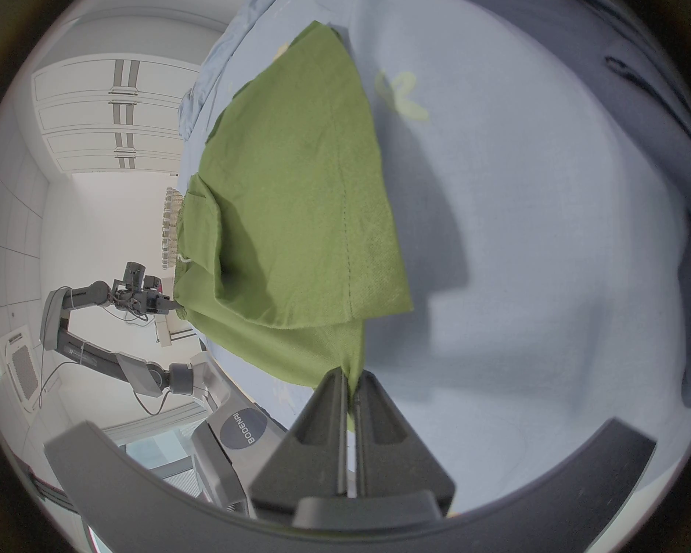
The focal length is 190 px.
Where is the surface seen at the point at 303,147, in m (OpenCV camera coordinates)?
(-0.025, -0.076, 0.098)

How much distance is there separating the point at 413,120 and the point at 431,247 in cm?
5.8

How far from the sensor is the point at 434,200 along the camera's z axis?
2.64 inches

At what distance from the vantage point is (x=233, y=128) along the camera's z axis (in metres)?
0.138

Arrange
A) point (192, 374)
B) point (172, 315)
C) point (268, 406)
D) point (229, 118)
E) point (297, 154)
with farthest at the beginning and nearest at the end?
point (172, 315) → point (192, 374) → point (268, 406) → point (229, 118) → point (297, 154)

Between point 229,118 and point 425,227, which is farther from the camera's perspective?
point 229,118

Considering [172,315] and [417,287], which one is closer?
[417,287]

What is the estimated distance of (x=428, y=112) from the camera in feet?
0.204

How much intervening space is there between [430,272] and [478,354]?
3.7 centimetres

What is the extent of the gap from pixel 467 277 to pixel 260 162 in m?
0.156

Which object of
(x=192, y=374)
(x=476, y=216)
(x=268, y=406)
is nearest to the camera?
(x=476, y=216)

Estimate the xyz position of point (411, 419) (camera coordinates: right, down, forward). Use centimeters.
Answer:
(3.3, 7.2, 7.9)

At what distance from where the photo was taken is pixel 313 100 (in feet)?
0.291

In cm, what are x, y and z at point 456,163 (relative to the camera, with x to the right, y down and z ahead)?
(4.2, -4.3, 5.9)

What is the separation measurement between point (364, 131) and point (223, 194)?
0.572ft

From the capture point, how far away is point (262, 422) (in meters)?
0.223

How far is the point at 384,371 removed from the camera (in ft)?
0.287

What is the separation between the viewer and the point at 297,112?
0.317ft

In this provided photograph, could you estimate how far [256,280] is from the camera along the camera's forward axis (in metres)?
0.143

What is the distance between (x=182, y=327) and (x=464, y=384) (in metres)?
3.634

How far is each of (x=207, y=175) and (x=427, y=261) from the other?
26.0cm

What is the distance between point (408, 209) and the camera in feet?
0.243

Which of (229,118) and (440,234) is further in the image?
(229,118)
